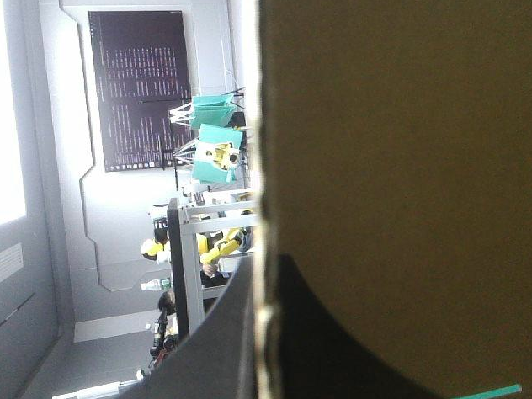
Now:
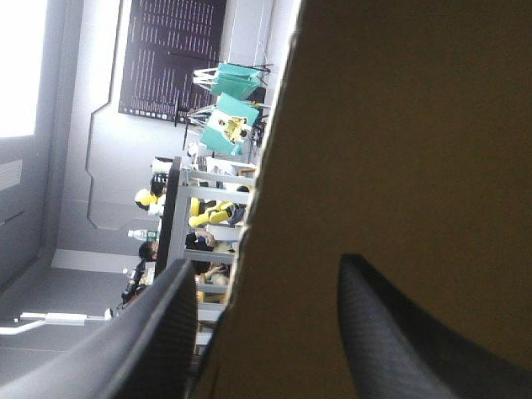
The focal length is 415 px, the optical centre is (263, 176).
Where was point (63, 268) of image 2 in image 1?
[86, 340]
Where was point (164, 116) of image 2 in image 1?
[151, 164]
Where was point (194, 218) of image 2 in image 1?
[204, 255]
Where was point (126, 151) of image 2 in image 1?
[122, 207]
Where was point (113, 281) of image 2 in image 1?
[138, 340]
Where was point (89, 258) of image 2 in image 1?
[110, 324]
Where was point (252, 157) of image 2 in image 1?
[247, 182]
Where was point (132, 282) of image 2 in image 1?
[158, 336]
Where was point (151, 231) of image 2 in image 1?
[164, 278]
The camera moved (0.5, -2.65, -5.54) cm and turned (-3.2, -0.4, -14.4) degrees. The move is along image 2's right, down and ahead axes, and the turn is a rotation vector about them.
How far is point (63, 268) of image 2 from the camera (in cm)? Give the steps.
In image 1: (86, 340)
Lens distortion: small
With the camera's turn undone = (86, 340) rotated by (3.2, 0.4, 14.4) degrees = (61, 266)
Disparity in x = 61 - 63 = -2 px, too small to triangulate
Depth by eye: about 589.7 cm
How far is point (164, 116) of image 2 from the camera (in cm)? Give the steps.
In image 1: (151, 164)
Lens distortion: small
With the camera's turn undone = (151, 164) rotated by (3.2, 0.4, 14.4) degrees = (163, 114)
Disparity in y = 114 - 116 = -2 px, too small to triangulate
Depth by eye: about 576.0 cm
